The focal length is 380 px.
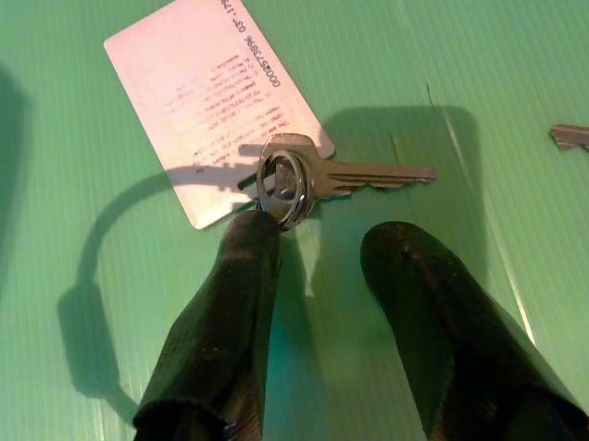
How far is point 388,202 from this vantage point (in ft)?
0.37

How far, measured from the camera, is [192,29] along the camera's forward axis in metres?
0.13

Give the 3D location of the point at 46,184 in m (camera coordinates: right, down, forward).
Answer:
(-0.087, -0.013, 0.131)

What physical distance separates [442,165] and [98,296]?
115 millimetres

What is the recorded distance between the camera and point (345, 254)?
111 mm

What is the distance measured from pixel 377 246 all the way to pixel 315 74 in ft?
0.21

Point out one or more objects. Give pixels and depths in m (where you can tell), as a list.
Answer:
- ring [300, 209]
- white card [207, 101]: 0.125 m

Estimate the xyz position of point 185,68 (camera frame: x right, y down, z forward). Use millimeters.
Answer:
(-38, -52, 129)

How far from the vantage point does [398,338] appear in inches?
3.50

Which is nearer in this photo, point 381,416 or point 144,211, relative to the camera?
point 381,416

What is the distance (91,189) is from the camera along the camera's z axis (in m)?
0.13

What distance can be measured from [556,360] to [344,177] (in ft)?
0.24

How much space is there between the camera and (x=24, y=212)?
0.13 meters

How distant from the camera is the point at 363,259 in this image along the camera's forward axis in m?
0.10

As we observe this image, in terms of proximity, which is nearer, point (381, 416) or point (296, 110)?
point (381, 416)

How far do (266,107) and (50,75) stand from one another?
8.6 cm

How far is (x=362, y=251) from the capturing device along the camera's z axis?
107 mm
